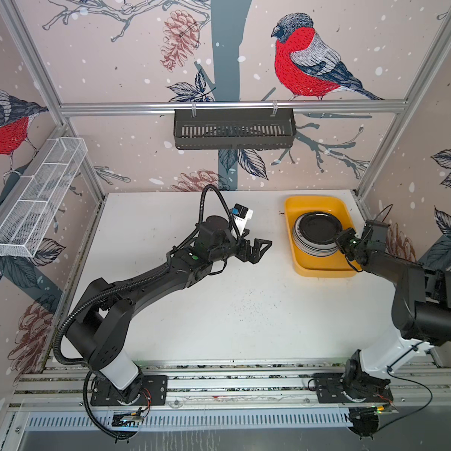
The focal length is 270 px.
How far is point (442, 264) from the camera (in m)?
0.81
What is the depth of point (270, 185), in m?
1.24
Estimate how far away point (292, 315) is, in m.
0.89
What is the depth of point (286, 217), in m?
1.05
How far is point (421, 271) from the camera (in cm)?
51.1
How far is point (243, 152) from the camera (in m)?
1.12
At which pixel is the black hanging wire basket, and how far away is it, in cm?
(253, 130), 106.8 cm
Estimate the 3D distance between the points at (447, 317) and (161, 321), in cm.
71.7
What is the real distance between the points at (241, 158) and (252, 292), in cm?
54.8
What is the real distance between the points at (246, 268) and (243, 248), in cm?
28.4
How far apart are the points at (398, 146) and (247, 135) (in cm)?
56.0
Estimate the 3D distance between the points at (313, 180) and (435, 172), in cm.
46.5
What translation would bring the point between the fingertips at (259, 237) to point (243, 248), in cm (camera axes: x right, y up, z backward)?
-5.7, -2.2, 8.6
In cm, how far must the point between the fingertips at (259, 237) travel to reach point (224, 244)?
14.6
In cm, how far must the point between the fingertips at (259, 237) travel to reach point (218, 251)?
17.1
